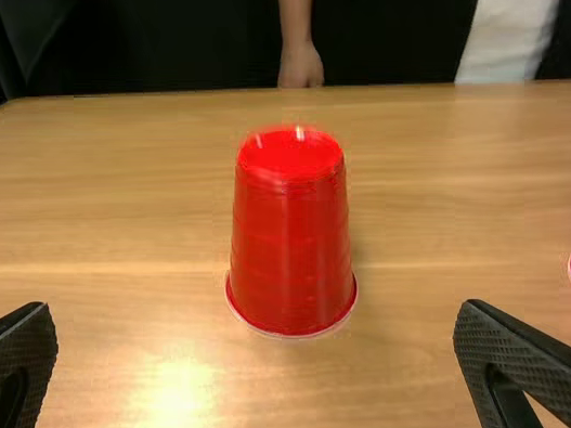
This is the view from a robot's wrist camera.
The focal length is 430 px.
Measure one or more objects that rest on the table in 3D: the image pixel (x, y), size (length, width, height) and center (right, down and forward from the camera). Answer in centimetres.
1. red plastic cup: [292, 275], [7.2, 6.8, 11.3], [0.2, 1.7, 26.9] cm

